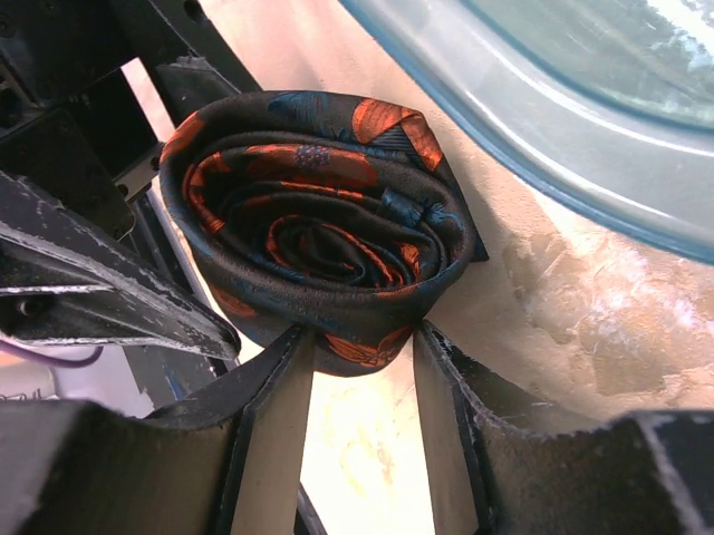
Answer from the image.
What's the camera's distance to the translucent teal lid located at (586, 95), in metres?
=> 0.127 m
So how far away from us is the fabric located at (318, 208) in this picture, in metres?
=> 0.141 m
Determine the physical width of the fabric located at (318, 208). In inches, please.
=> 3.2 in
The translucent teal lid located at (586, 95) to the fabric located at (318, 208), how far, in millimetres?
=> 87 mm
